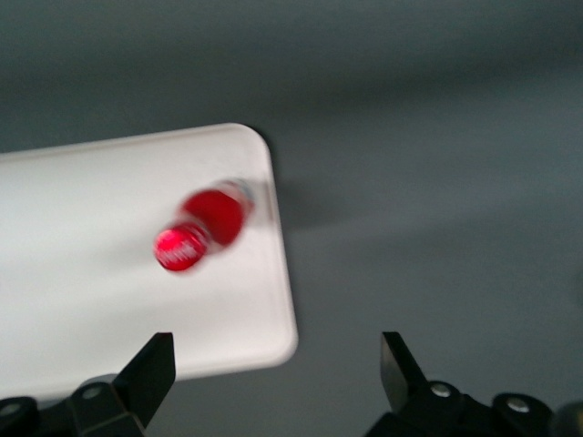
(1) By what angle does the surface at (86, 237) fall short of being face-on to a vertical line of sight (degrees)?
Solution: 0
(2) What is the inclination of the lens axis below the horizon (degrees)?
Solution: 80
